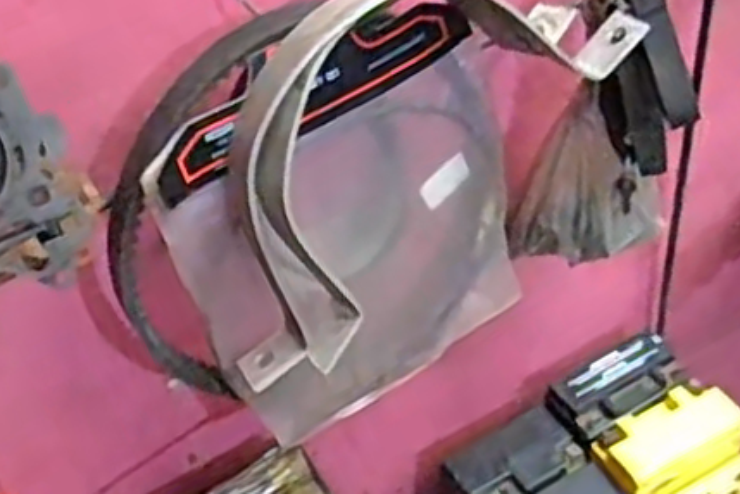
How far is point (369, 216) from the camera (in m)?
0.583
